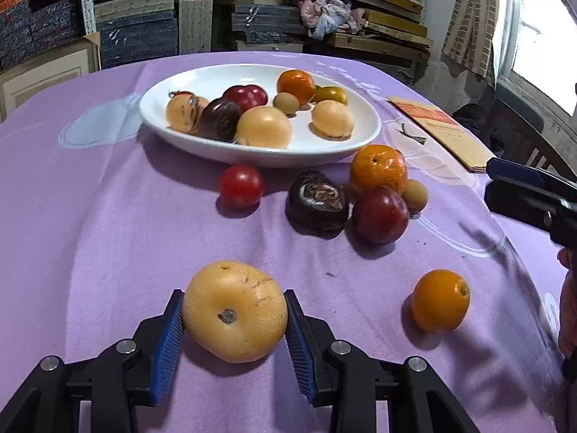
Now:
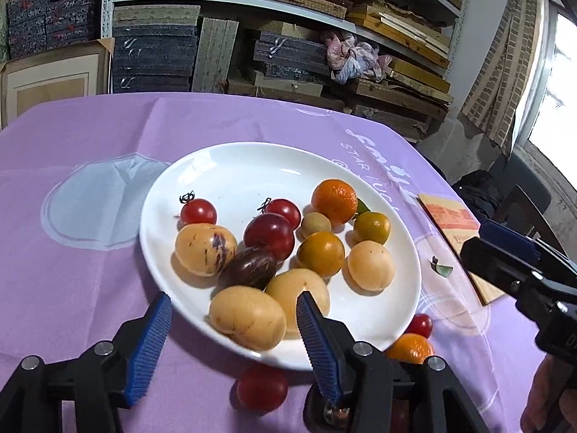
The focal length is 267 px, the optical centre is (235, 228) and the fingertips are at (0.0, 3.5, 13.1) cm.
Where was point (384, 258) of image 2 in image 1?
[339, 106]
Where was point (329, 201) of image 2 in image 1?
[290, 84]
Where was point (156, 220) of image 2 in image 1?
[151, 107]
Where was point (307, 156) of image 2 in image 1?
[273, 67]
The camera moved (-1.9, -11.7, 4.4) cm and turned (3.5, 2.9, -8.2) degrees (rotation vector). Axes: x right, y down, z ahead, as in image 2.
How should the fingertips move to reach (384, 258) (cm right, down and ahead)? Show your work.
Match in image 1: (339, 106)
Lens distortion: too large to triangulate
Estimated depth ≈ 20.0 cm
Right of the camera ≈ 12.6 cm
Down from the camera ≈ 2.6 cm
From the fingertips = (right, down, depth) − fingertips = (12.6, 2.6, 20.0) − (0.0, 3.5, 13.1) = (12.6, -0.9, 6.9) cm
Between the fingers? no
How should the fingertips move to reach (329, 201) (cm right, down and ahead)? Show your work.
Match in image 1: (290, 84)
Lens distortion: too large to triangulate
Estimated depth ≈ 24.2 cm
Right of the camera ≈ 8.9 cm
Down from the camera ≈ -2.6 cm
From the fingertips = (right, down, depth) − fingertips = (8.9, -2.6, 24.2) − (0.0, 3.5, 13.1) = (8.9, -6.1, 11.1) cm
Between the fingers? no
